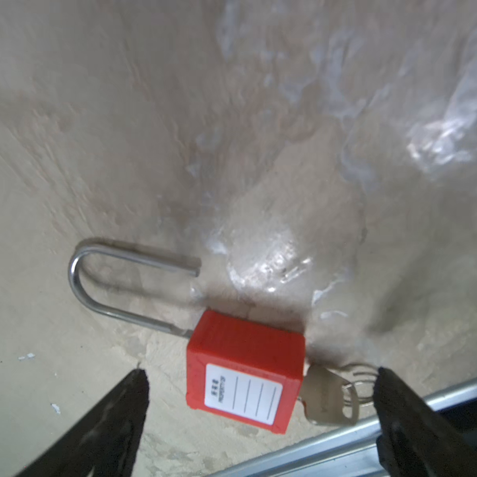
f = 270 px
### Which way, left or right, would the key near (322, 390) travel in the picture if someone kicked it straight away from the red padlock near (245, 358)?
Right.

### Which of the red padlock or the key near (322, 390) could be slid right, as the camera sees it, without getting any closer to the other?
The key.

